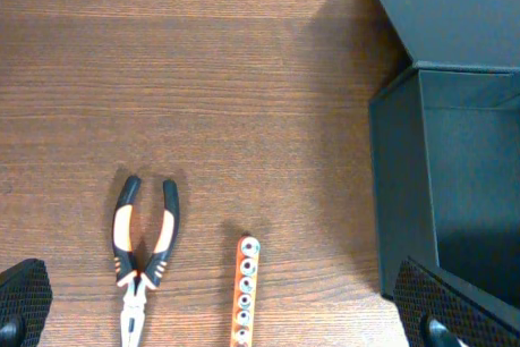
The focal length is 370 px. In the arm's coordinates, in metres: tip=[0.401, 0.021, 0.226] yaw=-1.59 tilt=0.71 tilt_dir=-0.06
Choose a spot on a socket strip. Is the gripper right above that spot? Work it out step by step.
Socket strip: at (248, 246)
Spot straight below the gripper: (215, 251)
Error right in the picture: about 0.027 m
Error up in the picture: about 0.005 m
Picture right, in the arm's axes = (cos(yaw), sin(yaw)) = (cos(-1.59), sin(-1.59)) = (-0.019, -1.000)
Picture up, in the arm's axes = (-sin(yaw), cos(yaw)) = (1.000, -0.019)
Move = error right * picture right + error up * picture up = 0.027 * (-0.019, -1.000) + 0.005 * (1.000, -0.019) = (0.004, -0.027) m
Target = tip + move = (0.401, 0.021) + (0.004, -0.027) = (0.405, -0.006) m
Distance to move = sqrt(0.004^2 + (-0.027)^2) = 0.027 m
Lined up (within 0.02 m)? 0.027 >= 0.02, so no
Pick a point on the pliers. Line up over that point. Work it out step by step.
Pliers: at (145, 280)
Spot straight below the gripper: (215, 251)
Error right in the picture: about -0.058 m
Error up in the picture: about -0.023 m
Picture right, in the arm's axes = (cos(yaw), sin(yaw)) = (cos(-1.59), sin(-1.59)) = (-0.019, -1.000)
Picture up, in the arm's axes = (-sin(yaw), cos(yaw)) = (1.000, -0.019)
Move = error right * picture right + error up * picture up = -0.058 * (-0.019, -1.000) + (-0.023) * (1.000, -0.019) = (-0.022, 0.058) m
Target = tip + move = (0.401, 0.021) + (-0.022, 0.058) = (0.379, 0.079) m
Distance to move = sqrt((-0.022)^2 + 0.058^2) = 0.062 m
Already lined up (within 0.02 m)? 0.062 >= 0.02, so no
